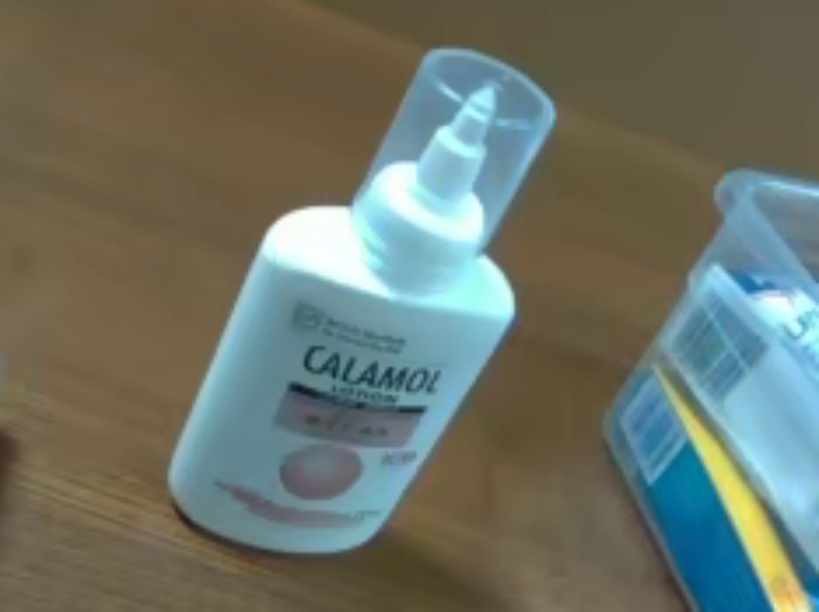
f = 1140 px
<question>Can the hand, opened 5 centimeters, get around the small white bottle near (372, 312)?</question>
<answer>No.</answer>
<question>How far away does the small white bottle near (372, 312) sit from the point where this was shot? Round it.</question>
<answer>0.25 meters.</answer>
